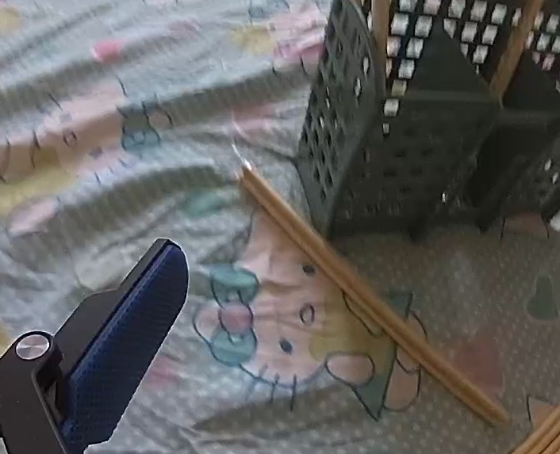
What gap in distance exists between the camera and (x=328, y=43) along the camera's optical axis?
0.225 metres

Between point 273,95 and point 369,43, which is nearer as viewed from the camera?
point 369,43

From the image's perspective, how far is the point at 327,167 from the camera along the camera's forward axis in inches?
9.47

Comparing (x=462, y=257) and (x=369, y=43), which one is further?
(x=462, y=257)

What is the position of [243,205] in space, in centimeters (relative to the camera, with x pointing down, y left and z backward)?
(-1.1, 2.0, -26.9)

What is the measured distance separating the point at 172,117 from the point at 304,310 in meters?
0.142

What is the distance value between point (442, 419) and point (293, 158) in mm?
174

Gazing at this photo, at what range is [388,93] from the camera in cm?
18.0

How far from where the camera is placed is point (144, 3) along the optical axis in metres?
0.356

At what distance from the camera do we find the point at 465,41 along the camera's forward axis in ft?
0.810

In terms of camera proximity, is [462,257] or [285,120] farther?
[285,120]

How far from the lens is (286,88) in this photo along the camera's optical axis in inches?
12.90

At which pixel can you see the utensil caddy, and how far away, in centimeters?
(444,116), 19.5 centimeters

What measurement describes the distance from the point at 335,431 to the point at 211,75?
0.233 meters

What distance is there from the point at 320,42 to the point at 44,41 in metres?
0.213

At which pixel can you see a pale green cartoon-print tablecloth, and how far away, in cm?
(47, 116), 27.0 cm

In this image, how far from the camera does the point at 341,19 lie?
205mm

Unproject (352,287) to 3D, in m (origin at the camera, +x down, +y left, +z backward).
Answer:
(0.031, -0.036, -0.248)

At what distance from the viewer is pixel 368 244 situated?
26.9cm
